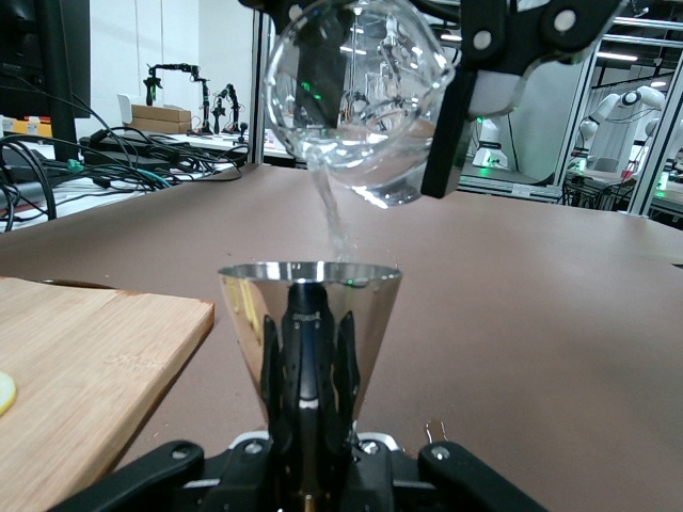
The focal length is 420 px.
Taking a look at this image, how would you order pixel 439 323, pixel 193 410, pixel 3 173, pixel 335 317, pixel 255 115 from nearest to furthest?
pixel 335 317 → pixel 193 410 → pixel 439 323 → pixel 3 173 → pixel 255 115

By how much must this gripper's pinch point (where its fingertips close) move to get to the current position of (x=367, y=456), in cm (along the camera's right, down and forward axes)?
(1.7, -0.8, -5.1)

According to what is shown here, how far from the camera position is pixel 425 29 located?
217 millimetres

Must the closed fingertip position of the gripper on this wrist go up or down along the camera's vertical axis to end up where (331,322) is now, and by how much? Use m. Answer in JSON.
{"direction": "up", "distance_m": 0.048}

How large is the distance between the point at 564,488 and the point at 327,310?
194 mm

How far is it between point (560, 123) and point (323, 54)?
2008 mm

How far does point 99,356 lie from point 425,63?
248 mm

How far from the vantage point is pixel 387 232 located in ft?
2.234

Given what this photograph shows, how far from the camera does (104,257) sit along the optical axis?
43.1 centimetres

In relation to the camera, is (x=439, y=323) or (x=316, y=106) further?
(x=439, y=323)

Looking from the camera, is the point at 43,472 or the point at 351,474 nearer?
the point at 351,474

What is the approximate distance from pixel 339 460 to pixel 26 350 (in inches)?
8.87

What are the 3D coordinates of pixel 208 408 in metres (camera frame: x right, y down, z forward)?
(-0.078, 0.084, 0.236)

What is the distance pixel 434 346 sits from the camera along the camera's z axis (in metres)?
0.337

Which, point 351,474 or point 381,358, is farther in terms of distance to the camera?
point 381,358

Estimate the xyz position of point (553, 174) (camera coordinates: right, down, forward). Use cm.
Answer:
(93.8, -38.9, 185.1)

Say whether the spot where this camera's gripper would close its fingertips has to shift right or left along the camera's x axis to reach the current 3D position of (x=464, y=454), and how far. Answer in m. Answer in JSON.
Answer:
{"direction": "right", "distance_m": 0.043}

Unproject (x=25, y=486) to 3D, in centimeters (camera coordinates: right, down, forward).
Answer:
(-12.3, 8.7, 15.9)

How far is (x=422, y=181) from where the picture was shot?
0.663 ft

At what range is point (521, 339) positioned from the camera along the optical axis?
363 mm

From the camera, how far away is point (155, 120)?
7.433 feet

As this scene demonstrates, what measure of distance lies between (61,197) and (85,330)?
511 millimetres

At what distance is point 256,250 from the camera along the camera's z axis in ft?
1.684

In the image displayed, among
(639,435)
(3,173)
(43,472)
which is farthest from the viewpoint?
(3,173)

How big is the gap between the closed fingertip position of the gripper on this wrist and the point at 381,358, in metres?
0.149

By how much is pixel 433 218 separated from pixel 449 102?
653 mm

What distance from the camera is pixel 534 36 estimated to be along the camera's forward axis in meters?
0.173
